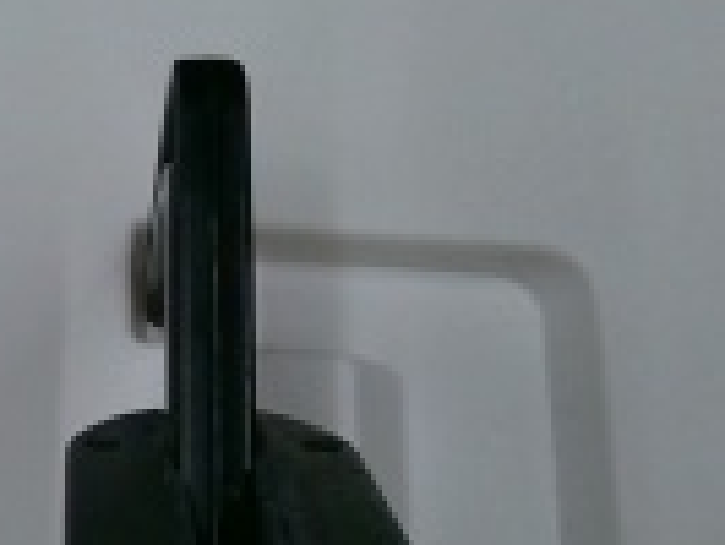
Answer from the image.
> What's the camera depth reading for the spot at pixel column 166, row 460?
10.3 centimeters
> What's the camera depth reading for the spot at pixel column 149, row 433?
11.2 centimeters
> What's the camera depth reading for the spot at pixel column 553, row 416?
16.8 centimeters
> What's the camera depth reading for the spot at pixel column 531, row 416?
16.7 centimeters
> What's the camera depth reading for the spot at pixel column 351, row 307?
16.4 centimeters
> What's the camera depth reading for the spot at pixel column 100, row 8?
16.7 centimeters
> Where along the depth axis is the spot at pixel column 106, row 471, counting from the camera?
9.7 centimeters
